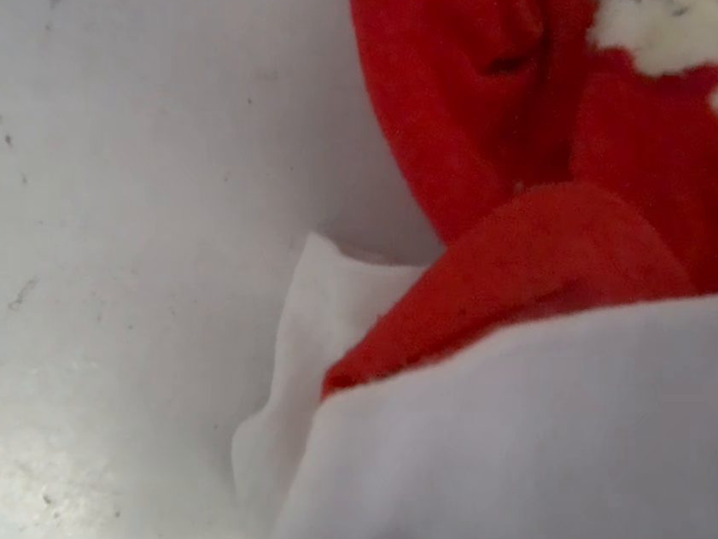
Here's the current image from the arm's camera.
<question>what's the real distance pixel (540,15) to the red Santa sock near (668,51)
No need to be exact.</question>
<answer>The distance is about 1 inch.</answer>
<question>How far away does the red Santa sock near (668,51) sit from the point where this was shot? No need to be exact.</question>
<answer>I'd say 5 inches.</answer>
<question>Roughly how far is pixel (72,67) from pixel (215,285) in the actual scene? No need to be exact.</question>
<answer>The distance is about 2 inches.</answer>
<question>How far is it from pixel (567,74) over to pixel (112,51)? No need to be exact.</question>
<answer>Close to 4 inches.</answer>
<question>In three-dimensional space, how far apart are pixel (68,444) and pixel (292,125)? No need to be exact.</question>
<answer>About 3 inches apart.</answer>
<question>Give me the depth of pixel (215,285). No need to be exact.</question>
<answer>Somewhere near 5 inches.</answer>
